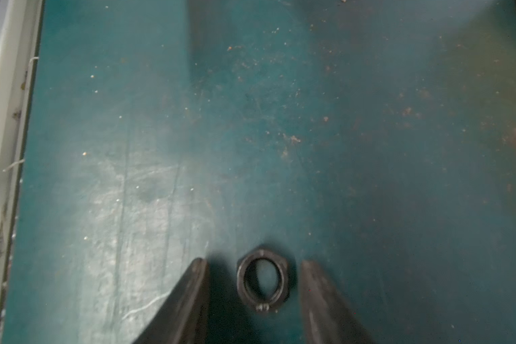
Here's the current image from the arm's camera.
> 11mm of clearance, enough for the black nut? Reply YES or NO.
NO.
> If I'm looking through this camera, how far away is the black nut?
91mm.
